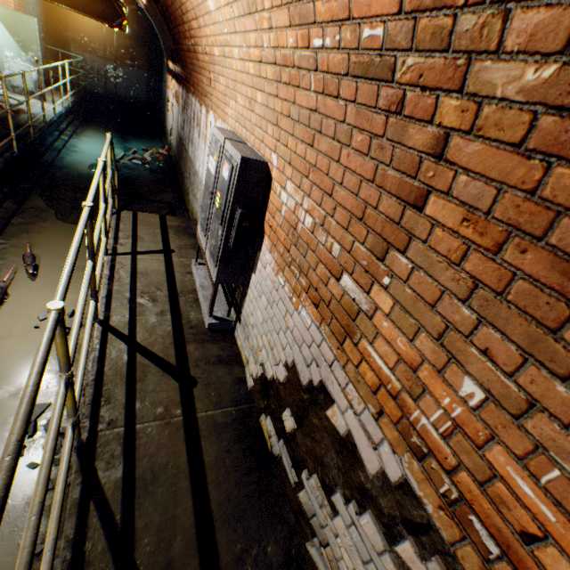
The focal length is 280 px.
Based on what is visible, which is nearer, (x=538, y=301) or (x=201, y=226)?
(x=538, y=301)

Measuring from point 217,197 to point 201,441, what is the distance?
7.18ft

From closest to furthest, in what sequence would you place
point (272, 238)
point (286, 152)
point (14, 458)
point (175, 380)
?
1. point (14, 458)
2. point (286, 152)
3. point (272, 238)
4. point (175, 380)

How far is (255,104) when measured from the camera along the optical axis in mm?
2557

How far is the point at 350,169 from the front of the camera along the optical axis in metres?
1.42

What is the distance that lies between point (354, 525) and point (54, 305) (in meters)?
1.89

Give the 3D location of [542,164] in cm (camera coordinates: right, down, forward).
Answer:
(62, -29, 69)

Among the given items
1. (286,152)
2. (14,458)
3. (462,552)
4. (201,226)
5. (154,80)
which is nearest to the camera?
(14,458)

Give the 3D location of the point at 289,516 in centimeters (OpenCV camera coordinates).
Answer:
(4, 167, 206)

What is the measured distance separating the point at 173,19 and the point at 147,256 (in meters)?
5.01

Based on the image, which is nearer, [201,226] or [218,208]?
[218,208]

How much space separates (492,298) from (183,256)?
13.7ft

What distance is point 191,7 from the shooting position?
3.70 meters

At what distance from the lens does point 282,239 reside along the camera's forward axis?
7.37ft

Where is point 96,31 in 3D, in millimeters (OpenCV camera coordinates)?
(-8850, -11905, 13391)

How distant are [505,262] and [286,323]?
1.57 meters

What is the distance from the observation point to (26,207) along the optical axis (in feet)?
19.4

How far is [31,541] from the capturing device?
111 centimetres

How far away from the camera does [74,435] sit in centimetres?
184

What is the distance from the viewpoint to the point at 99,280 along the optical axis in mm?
3023

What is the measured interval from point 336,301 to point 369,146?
0.80 metres

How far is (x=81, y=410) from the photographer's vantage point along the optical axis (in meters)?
3.13

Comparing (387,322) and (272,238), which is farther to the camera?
(272,238)
